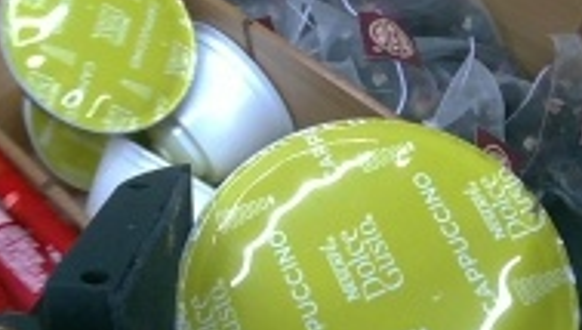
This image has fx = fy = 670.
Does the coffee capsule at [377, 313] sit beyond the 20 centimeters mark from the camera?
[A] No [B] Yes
A
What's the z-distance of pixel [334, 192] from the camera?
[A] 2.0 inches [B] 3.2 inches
B
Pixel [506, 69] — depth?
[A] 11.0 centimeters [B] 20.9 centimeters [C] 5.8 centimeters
B
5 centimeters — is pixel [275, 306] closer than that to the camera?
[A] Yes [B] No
B
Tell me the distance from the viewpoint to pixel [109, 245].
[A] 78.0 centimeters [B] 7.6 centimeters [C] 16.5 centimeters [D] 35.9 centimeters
B
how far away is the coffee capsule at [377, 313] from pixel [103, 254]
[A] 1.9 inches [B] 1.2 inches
B
